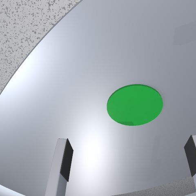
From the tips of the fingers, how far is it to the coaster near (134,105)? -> 13.0 cm
